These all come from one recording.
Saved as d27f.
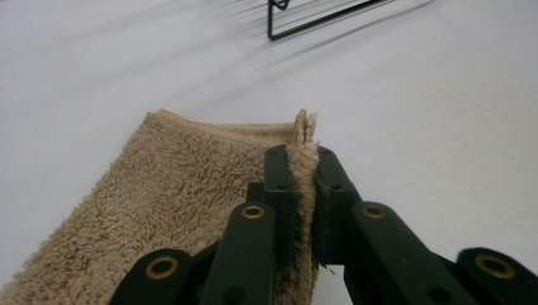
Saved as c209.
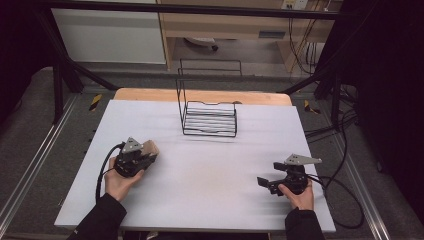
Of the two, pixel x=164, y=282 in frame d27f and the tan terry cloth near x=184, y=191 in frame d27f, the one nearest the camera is pixel x=164, y=282 in frame d27f.
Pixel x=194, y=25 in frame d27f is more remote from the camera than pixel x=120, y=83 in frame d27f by 4 cm.
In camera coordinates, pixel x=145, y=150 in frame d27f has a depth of 17 cm.
